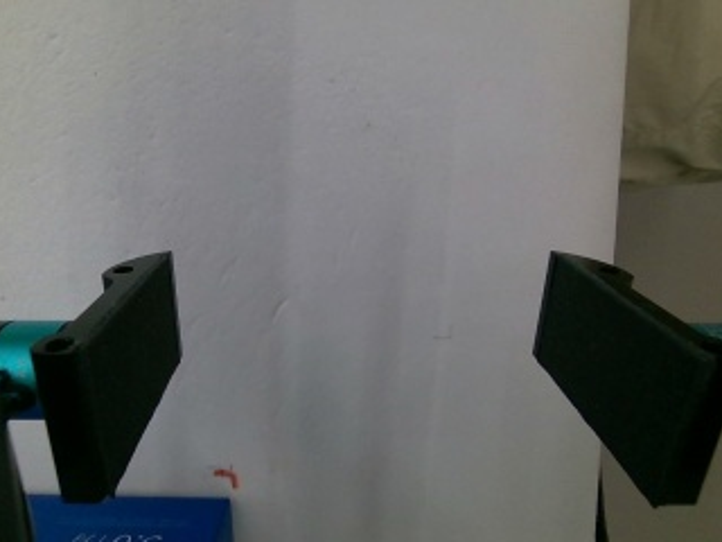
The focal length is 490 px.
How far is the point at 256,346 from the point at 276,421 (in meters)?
0.03

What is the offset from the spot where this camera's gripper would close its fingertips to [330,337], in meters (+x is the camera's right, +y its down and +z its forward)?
(-0.011, 0.019, 0.070)

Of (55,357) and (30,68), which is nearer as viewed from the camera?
(55,357)

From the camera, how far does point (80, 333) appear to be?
67mm

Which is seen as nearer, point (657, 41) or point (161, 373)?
point (161, 373)

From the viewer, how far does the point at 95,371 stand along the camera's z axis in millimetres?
66

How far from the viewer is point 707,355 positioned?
0.07 metres

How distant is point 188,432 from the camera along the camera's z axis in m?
0.18

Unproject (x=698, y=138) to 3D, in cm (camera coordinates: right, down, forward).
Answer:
(19.5, -7.7, 30.2)

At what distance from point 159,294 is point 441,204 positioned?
0.374 feet

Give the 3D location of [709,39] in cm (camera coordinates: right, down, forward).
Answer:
(18.7, -12.5, 28.2)

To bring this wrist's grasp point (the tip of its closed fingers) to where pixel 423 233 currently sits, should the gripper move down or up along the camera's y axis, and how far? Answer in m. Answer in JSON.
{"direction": "up", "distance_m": 0.020}

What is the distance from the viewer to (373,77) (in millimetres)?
173

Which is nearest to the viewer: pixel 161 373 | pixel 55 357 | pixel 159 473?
pixel 55 357

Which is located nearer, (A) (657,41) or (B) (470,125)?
(B) (470,125)

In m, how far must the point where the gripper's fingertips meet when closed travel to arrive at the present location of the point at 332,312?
0.07

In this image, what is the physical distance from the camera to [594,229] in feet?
0.60

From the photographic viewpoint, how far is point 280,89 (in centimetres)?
17.1

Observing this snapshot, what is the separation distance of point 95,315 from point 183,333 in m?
0.11

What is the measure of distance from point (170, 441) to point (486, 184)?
15.4 centimetres

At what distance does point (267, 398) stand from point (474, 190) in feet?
0.36

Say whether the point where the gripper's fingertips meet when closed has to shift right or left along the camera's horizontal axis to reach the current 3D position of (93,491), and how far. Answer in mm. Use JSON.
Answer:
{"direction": "left", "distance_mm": 39}

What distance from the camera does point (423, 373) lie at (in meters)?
0.19

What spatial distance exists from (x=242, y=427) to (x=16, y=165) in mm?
130

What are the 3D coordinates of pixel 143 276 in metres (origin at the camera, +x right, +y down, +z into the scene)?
(-0.040, 0.001, 0.087)

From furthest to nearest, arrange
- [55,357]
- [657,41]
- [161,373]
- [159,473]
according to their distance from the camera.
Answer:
[657,41] > [159,473] > [161,373] > [55,357]

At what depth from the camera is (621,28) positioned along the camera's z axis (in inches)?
6.94
